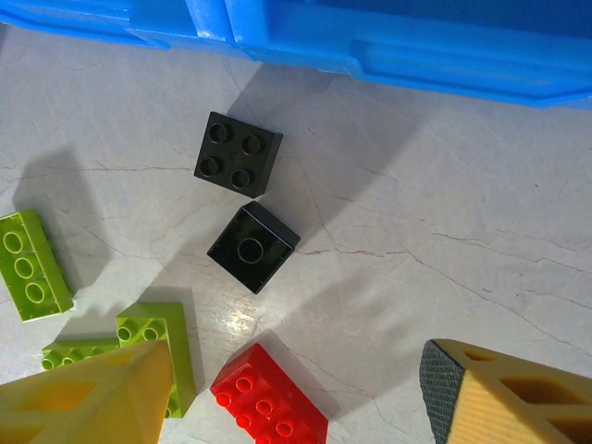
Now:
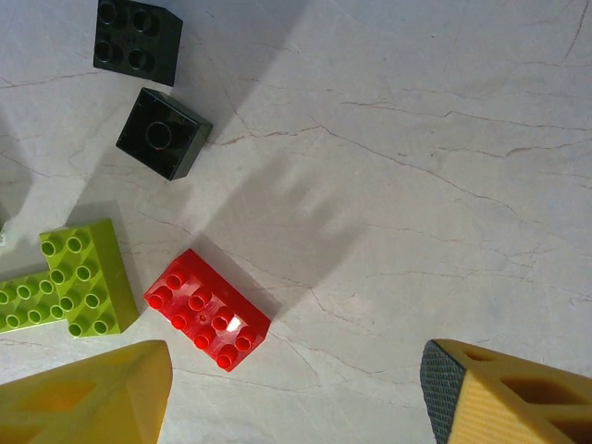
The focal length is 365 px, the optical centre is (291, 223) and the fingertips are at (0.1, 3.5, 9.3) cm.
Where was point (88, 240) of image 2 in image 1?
[163, 331]
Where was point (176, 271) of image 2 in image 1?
[247, 374]
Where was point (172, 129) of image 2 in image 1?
[265, 247]
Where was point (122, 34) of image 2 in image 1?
[228, 152]
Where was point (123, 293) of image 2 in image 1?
[187, 379]
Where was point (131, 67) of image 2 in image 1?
[233, 185]
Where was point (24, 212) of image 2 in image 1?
[98, 283]
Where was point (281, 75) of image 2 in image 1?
[375, 199]
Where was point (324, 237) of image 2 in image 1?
[394, 353]
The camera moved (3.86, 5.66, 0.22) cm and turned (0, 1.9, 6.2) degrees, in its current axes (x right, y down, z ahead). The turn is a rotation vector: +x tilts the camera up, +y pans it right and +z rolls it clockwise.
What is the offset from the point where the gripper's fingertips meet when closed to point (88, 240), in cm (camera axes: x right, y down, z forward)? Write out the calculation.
In image 1: (163, 331)
Lens distortion: small
With the camera's turn undone = (163, 331) rotated by (0, -1.9, -6.2) degrees = (162, 346)
Shift in y = 346 − 240 = 106 px
Pixels from centre = 346 − 223 = 123 px
Depth = (focal length × move down − pixels from centre × move ahead) / shift = (365 × 5.66 − 123 × 0.22) / 106 = (2065.9 − 27.06) / 106 = 2038.84 / 106 = 19.2 cm
Right of the camera = (x − centre x) × depth / focal length = (88 − 291) × 19.2 / 365 = -10.7 cm
Down from the camera = (y − centre y) × depth / focal length = (240 − 223) × 19.2 / 365 = 0.9 cm
Offset = (right, down, depth) − fingertips = (-10.7, 0.9, 19.2) − (0.1, 3.5, 9.3) = (-10.8, -2.6, 9.9) cm
Between the fingers? no
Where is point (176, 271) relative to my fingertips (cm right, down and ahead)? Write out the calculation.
In image 1: (247, 374)
Lens distortion: small
With the camera's turn undone = (247, 374) rotated by (0, -1.9, -6.2) degrees = (251, 379)
Shift in y = 379 − 271 = 108 px
Pixels from centre = 379 − 223 = 156 px
Depth = (focal length × move down − pixels from centre × move ahead) / shift = (365 × 5.66 − 156 × 0.22) / 108 = (2065.9 − 34.32) / 108 = 2031.58 / 108 = 18.8 cm
Right of the camera = (x − centre x) × depth / focal length = (176 − 291) × 18.8 / 365 = -5.9 cm
Down from the camera = (y − centre y) × depth / focal length = (271 − 223) × 18.8 / 365 = 2.5 cm
Offset = (right, down, depth) − fingertips = (-5.9, 2.5, 18.8) − (0.1, 3.5, 9.3) = (-6.0, -1.0, 9.5) cm
Between the fingers? no
